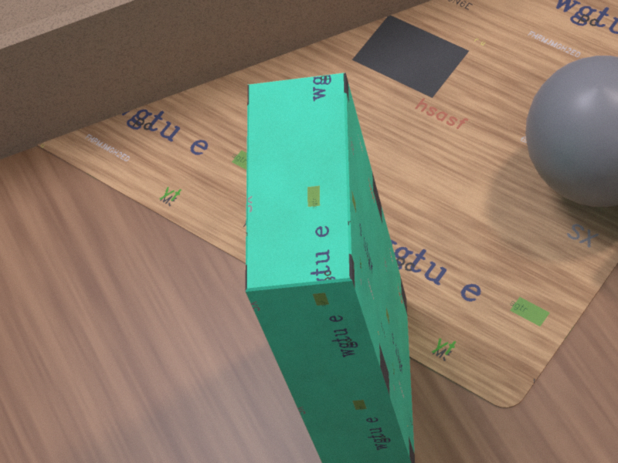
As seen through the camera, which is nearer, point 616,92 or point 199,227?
point 616,92

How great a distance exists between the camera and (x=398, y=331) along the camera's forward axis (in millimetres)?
642

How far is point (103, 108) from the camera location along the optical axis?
0.771m

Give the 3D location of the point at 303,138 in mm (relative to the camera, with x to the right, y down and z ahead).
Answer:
(-2, -33, 539)

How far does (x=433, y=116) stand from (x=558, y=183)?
9.4 cm

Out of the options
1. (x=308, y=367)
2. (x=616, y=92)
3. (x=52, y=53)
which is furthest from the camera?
(x=52, y=53)

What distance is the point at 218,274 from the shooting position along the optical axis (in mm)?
719

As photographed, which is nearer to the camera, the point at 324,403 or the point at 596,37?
the point at 324,403

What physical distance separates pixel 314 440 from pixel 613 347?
142 mm

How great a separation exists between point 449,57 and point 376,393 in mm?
237

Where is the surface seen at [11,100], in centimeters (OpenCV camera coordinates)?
(-14.4, -6.3, 74.6)

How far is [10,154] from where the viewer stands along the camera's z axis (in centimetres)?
77.8

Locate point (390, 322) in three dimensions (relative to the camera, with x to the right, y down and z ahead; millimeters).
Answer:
(32, 36, 612)

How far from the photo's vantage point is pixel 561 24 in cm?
75.7

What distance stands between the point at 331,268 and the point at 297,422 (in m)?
0.178

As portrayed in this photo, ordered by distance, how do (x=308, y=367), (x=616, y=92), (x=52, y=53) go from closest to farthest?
(x=308, y=367) → (x=616, y=92) → (x=52, y=53)

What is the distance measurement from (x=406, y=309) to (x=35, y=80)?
21.2 cm

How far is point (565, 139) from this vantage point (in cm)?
65.5

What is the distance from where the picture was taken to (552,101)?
0.661 m

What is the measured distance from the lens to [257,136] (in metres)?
0.543

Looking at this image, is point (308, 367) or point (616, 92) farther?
point (616, 92)

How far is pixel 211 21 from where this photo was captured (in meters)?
0.744

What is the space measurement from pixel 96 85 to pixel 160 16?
5.2cm
